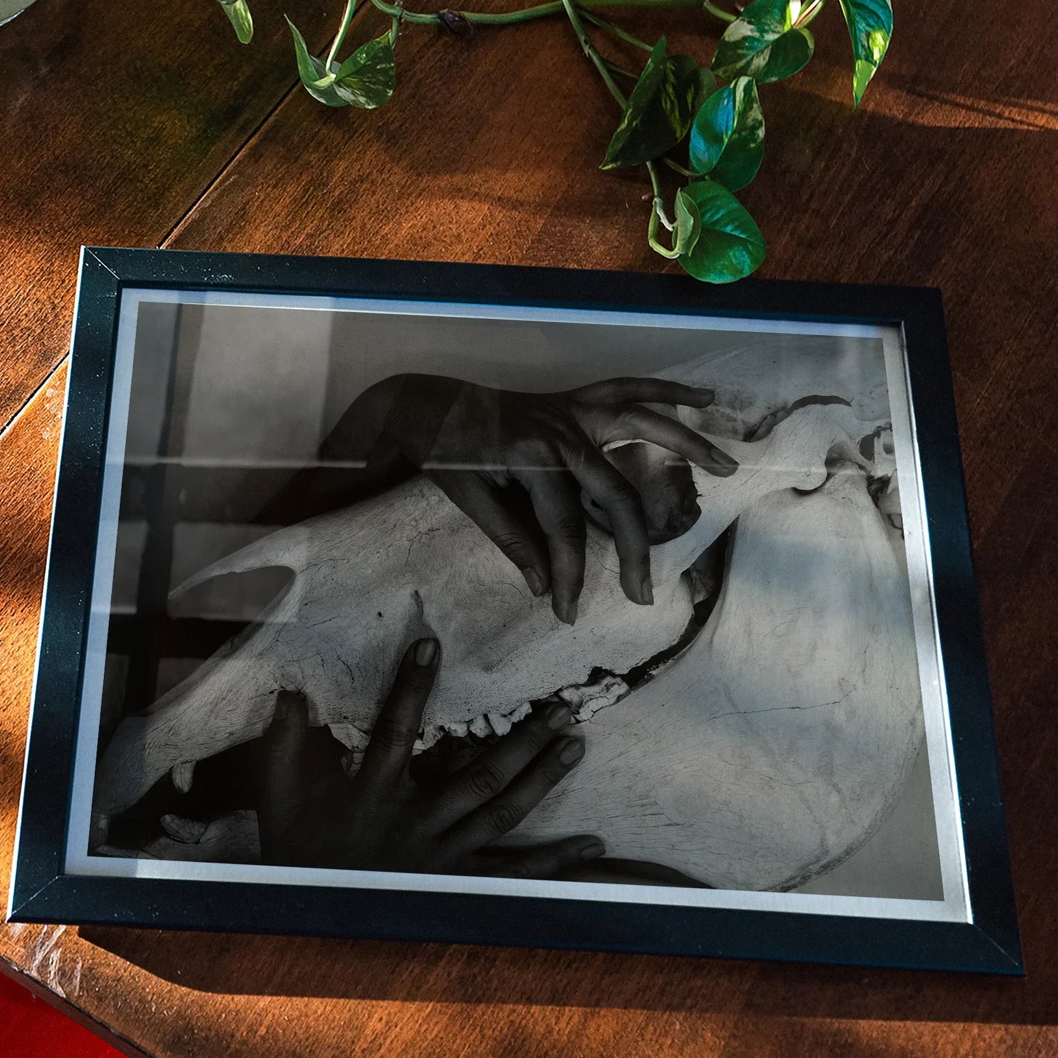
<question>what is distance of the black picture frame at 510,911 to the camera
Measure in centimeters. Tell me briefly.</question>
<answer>It's about 109.9 cm away.</answer>
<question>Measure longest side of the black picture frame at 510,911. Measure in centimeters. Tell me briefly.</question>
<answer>Estimated 43.0 cm.</answer>
